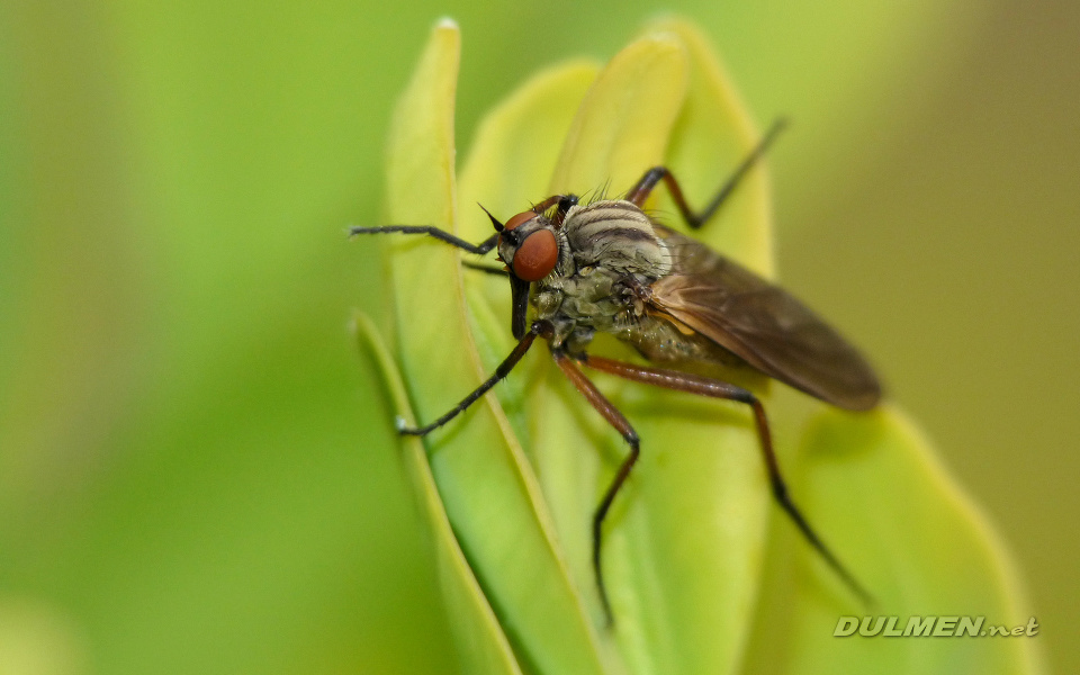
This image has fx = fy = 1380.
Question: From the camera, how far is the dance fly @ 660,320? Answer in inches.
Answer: Around 1.3 inches.

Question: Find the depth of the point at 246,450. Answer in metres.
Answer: The depth is 0.029 metres.

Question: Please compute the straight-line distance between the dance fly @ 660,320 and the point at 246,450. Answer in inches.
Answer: They're about 0.4 inches apart.

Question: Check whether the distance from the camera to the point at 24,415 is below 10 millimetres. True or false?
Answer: False

